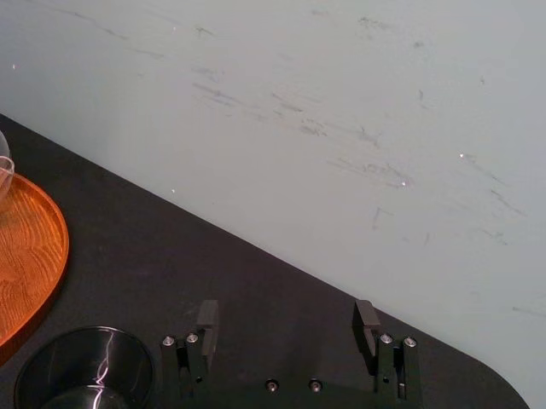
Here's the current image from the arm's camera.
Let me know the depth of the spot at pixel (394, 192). 15.6 in
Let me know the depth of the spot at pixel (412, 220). 15.8 in
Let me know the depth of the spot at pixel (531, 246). 14.7 in
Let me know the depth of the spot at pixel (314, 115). 15.5 in
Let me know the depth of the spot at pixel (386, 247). 16.6 in
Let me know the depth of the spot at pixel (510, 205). 14.4 in
